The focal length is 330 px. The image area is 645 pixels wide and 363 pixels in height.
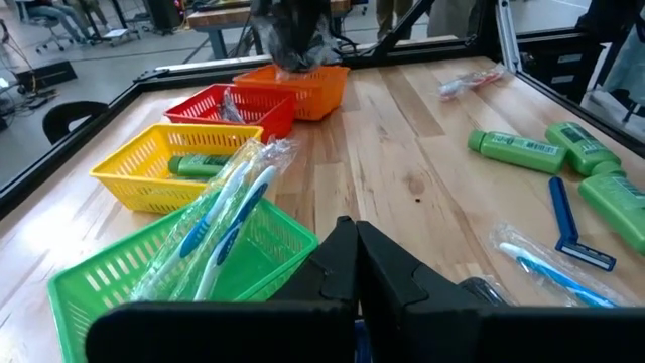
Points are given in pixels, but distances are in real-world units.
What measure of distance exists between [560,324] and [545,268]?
267 millimetres

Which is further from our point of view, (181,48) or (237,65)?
(181,48)

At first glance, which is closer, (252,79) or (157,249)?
(157,249)

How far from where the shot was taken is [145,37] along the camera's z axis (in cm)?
522.8

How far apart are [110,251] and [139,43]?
19.969 feet

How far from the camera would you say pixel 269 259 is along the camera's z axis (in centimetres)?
29.2

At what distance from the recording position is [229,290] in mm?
268

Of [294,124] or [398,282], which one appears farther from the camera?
[294,124]

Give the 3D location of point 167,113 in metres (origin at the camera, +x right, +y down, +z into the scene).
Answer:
(-0.223, -0.102, 0.463)

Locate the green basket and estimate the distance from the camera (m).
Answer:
[268,247], 0.289 m

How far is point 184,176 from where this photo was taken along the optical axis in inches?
15.84

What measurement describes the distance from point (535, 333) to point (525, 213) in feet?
1.069

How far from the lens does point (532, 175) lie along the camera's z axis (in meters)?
0.356

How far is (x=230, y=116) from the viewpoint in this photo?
0.490 metres

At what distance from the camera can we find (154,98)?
0.682m

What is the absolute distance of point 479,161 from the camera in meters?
0.387

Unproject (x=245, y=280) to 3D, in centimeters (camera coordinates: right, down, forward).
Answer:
(-6.7, 8.1, 27.6)

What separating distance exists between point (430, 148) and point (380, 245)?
36.6 cm
